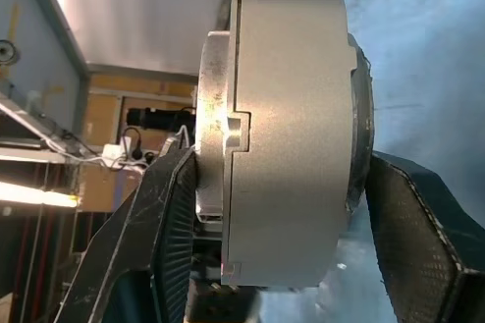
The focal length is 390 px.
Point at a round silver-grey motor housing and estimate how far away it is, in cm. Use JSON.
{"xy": [286, 127], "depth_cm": 8.4}
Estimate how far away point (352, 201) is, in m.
0.094
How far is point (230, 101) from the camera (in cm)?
8.5
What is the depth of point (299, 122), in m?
0.084
